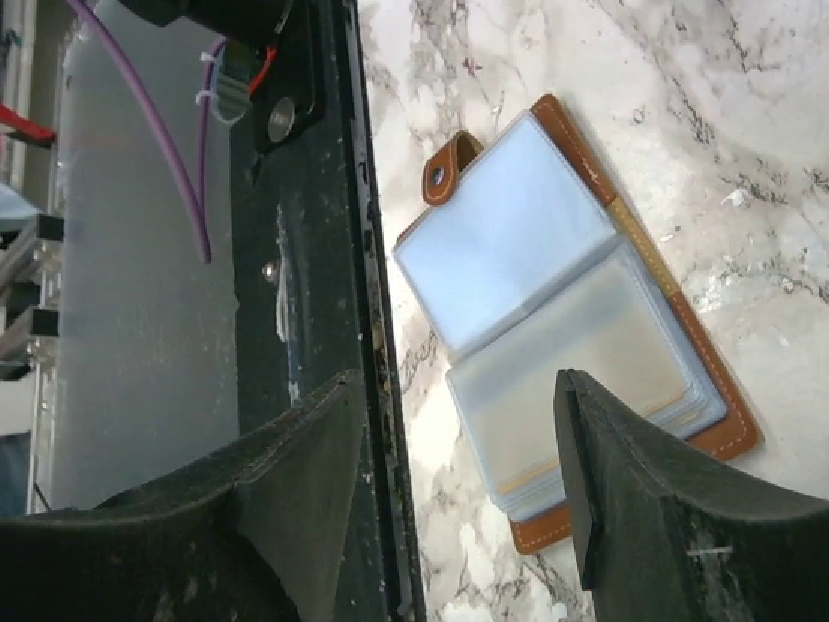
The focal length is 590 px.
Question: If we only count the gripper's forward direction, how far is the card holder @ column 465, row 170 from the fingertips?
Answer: 12.0 cm

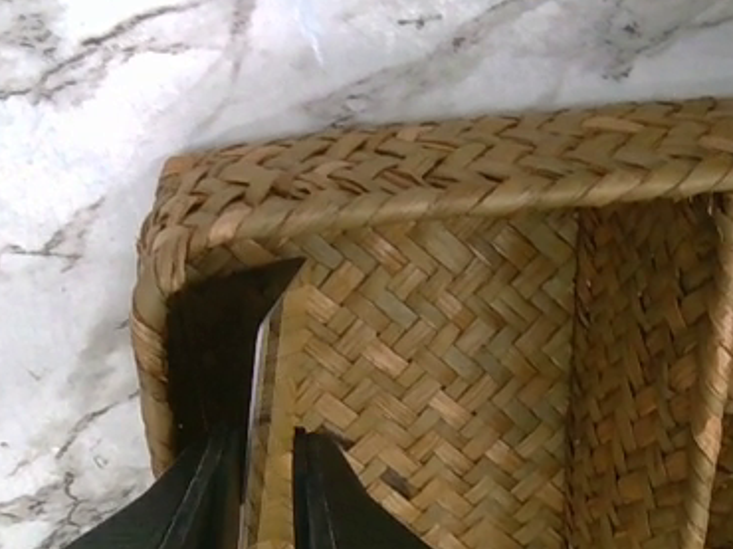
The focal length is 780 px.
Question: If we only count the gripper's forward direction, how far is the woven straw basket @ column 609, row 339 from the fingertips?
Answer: 3.4 cm

